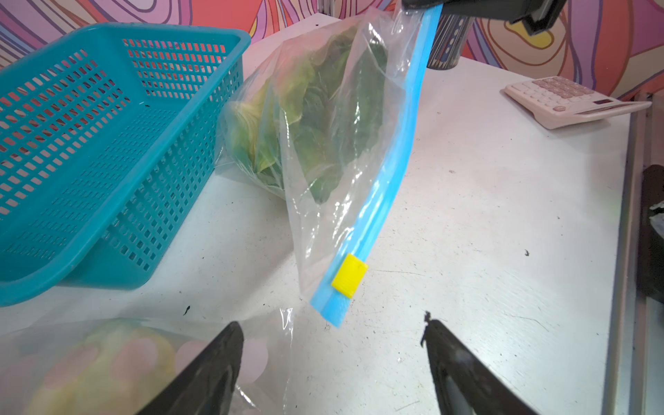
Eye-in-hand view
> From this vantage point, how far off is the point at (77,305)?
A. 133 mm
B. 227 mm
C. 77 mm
B. 227 mm
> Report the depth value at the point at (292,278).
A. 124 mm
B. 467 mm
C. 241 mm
C. 241 mm
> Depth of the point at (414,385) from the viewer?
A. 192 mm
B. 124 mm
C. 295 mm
A. 192 mm
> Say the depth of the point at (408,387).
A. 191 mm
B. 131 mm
A. 191 mm
